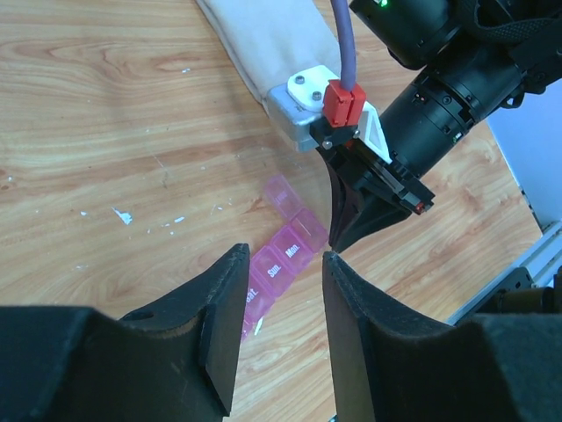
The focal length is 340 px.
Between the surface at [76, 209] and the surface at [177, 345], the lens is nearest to the surface at [177, 345].
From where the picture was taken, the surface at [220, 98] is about 344 millimetres away.
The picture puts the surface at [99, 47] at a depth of 297 millimetres.
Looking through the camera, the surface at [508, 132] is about 672 millimetres away.
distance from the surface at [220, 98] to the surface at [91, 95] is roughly 116 millimetres
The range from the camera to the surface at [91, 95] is 281 millimetres.
